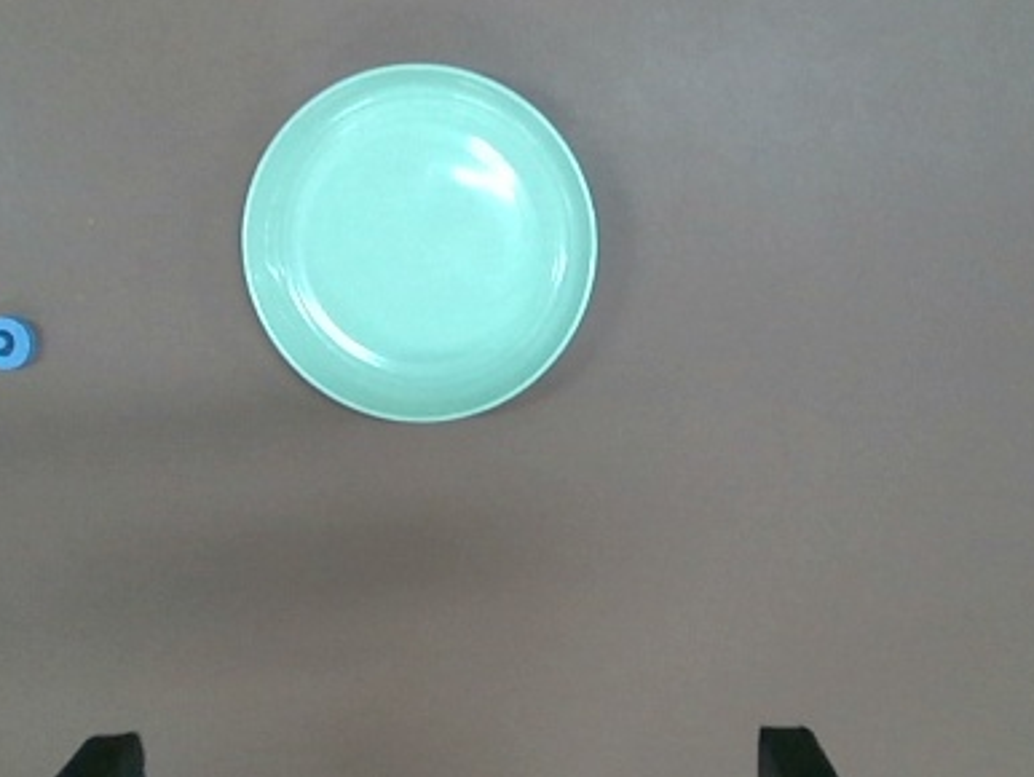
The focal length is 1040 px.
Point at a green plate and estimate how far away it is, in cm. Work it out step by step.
Location: (416, 231)
Edge pixels: (420, 65), (420, 421)
Size in pixels = 421 - 65 = 356 px
Physical size ≈ 19.9 cm
Depth = focal length × physical size / size in pixels = 1040 × 19.9 / 356 = 58.1 cm
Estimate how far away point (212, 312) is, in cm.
61.1
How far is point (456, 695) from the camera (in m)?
0.642
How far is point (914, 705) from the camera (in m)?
0.634
